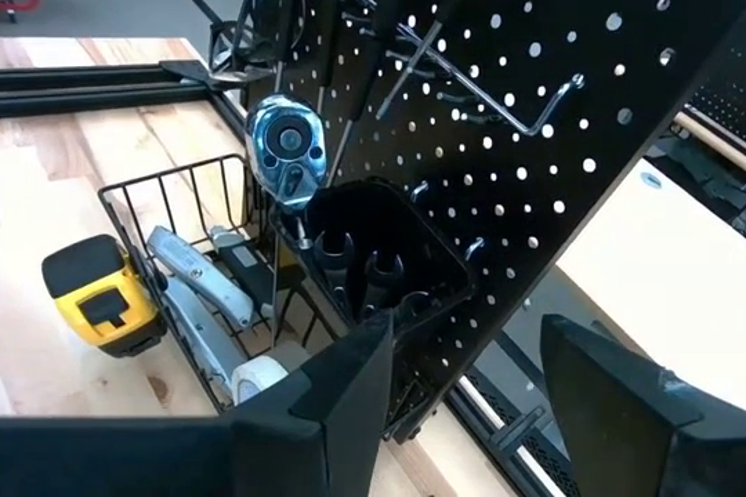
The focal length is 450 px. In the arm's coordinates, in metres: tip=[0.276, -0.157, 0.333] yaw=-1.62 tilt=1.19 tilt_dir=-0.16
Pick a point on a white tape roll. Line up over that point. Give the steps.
White tape roll: pixel (261, 372)
Spot straight below the gripper: below the picture
Error right in the picture ≈ -0.069 m
Error up in the picture ≈ 0.096 m
Picture right, in the arm's axes = (cos(yaw), sin(yaw)) = (cos(-1.62), sin(-1.62)) = (-0.049, -0.999)
Picture up, in the arm's axes = (-sin(yaw), cos(yaw)) = (0.999, -0.049)
Move = error right × picture right + error up × picture up = -0.069 × (-0.049, -0.999) + 0.096 × (0.999, -0.049) = (0.099, 0.064) m
Goal = tip + move = (0.276, -0.157) + (0.099, 0.064) = (0.375, -0.093) m
Length of the move = √(0.099² + 0.064²) = 0.118 m
Lined up to begin with (within 0.02 m)? 0.118 ≥ 0.02, so no
